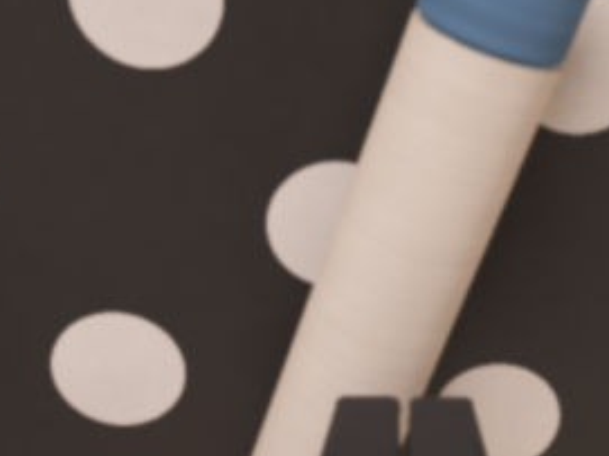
**Depth to the marker seen at (421, 198), please. I need it in cm. Leave out the unit.**
11.5

**please estimate depth for point (43, 144)
I need it in cm. Leave out the unit.**
13.6

**Check: point (221, 358) nearer than 7 centimeters to camera? Reply YES or NO.**
NO.

**Less than 20 centimeters from the camera: is that where point (153, 25) is? Reply YES or NO.**
YES.

**From where the camera sits, does point (34, 286) lie nearer than point (394, 178)? Reply YES or NO.**
NO.

